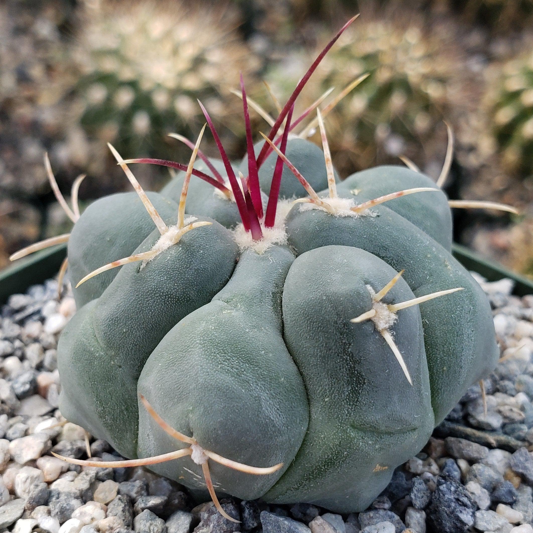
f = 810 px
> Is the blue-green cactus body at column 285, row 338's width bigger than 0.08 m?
Nope
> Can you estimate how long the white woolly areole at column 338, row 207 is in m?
0.012 m
